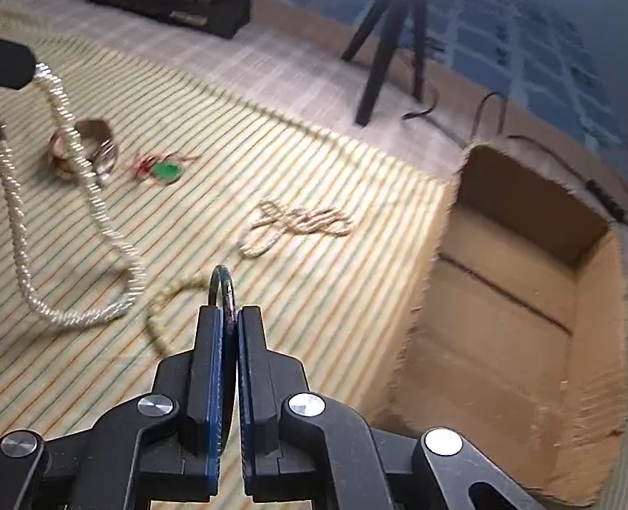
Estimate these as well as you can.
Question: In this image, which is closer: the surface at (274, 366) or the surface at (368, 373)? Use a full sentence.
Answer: Between the surface at (274, 366) and the surface at (368, 373), the one more in the foreground is the surface at (274, 366).

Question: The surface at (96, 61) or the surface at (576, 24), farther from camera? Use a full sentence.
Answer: Of the surface at (96, 61) and the surface at (576, 24), the one sitting further away is the surface at (576, 24).

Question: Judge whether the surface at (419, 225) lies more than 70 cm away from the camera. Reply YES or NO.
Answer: NO

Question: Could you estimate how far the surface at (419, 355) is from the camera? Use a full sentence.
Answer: The z-distance from the camera to the surface at (419, 355) is 28.7 cm.

